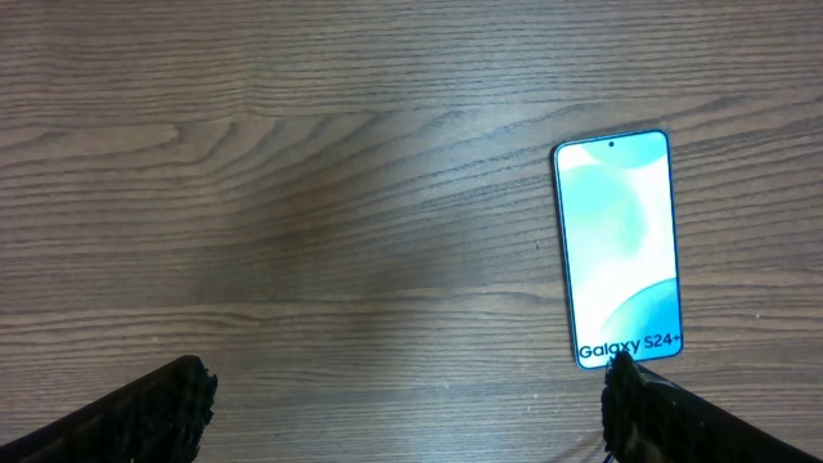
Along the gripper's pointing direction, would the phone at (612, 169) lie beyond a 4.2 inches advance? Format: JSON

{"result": true}

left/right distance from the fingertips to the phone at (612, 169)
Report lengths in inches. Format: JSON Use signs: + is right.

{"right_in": 5.2}

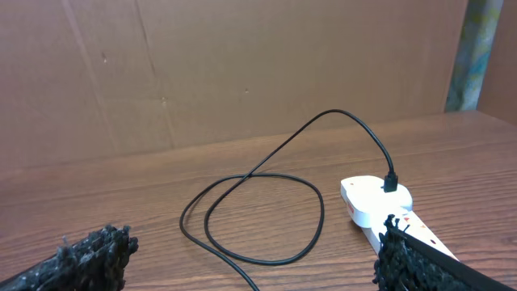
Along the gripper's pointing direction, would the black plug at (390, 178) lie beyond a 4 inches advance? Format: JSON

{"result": true}

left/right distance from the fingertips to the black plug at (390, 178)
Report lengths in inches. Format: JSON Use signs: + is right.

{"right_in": 6.0}

